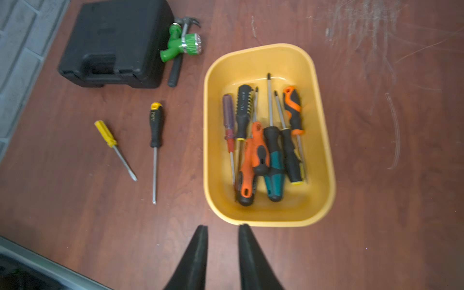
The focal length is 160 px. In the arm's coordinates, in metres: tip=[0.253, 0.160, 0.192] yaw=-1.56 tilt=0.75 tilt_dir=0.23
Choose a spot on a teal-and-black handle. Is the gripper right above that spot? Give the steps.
Teal-and-black handle: pixel (273, 173)
Where the gripper would land: (245, 207)
Gap right in the image ≈ 0.043 m
Gap up in the image ≈ 0.047 m
Image right, in the arm's axes = (cos(yaw), sin(yaw)) = (cos(-1.56), sin(-1.56)) = (0.011, -1.000)
Image up, in the arm's axes = (-sin(yaw), cos(yaw)) = (1.000, 0.011)
Move = gap right × image right + gap up × image up = 0.043 × (0.011, -1.000) + 0.047 × (1.000, 0.011) = (0.047, -0.042) m
New position = tip + move = (0.253, 0.160) + (0.047, -0.042) = (0.300, 0.118) m
Length of the move = √(0.047² + (-0.042)²) = 0.063 m
Lined up (within 0.02 m)? 0.063 ≥ 0.02, so no
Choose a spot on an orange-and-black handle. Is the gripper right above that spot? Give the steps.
Orange-and-black handle: pixel (292, 110)
Where the gripper would land: (245, 207)
Gap right in the image ≈ 0.080 m
Gap up in the image ≈ 0.143 m
Image right, in the arm's axes = (cos(yaw), sin(yaw)) = (cos(-1.56), sin(-1.56)) = (0.011, -1.000)
Image up, in the arm's axes = (-sin(yaw), cos(yaw)) = (1.000, 0.011)
Move = gap right × image right + gap up × image up = 0.080 × (0.011, -1.000) + 0.143 × (1.000, 0.011) = (0.144, -0.078) m
New position = tip + move = (0.253, 0.160) + (0.144, -0.078) = (0.397, 0.082) m
Length of the move = √(0.144² + (-0.078)²) = 0.164 m
Lined up (within 0.02 m)? 0.164 ≥ 0.02, so no
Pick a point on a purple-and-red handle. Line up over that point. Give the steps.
Purple-and-red handle: pixel (229, 118)
Where the gripper would land: (245, 207)
Gap right in the image ≈ -0.026 m
Gap up in the image ≈ 0.139 m
Image right, in the arm's axes = (cos(yaw), sin(yaw)) = (cos(-1.56), sin(-1.56)) = (0.011, -1.000)
Image up, in the arm's axes = (-sin(yaw), cos(yaw)) = (1.000, 0.011)
Move = gap right × image right + gap up × image up = -0.026 × (0.011, -1.000) + 0.139 × (1.000, 0.011) = (0.139, 0.028) m
New position = tip + move = (0.253, 0.160) + (0.139, 0.028) = (0.392, 0.188) m
Length of the move = √(0.139² + 0.028²) = 0.142 m
Lined up to begin with (within 0.02 m)? 0.142 ≥ 0.02, so no
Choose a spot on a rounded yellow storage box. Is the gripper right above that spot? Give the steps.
Rounded yellow storage box: pixel (324, 130)
Where the gripper would land: (245, 207)
Gap right in the image ≈ 0.106 m
Gap up in the image ≈ 0.094 m
Image right, in the arm's axes = (cos(yaw), sin(yaw)) = (cos(-1.56), sin(-1.56)) = (0.011, -1.000)
Image up, in the arm's axes = (-sin(yaw), cos(yaw)) = (1.000, 0.011)
Move = gap right × image right + gap up × image up = 0.106 × (0.011, -1.000) + 0.094 × (1.000, 0.011) = (0.095, -0.105) m
New position = tip + move = (0.253, 0.160) + (0.095, -0.105) = (0.348, 0.055) m
Length of the move = √(0.095² + (-0.105)²) = 0.142 m
Lined up (within 0.02 m)? 0.142 ≥ 0.02, so no
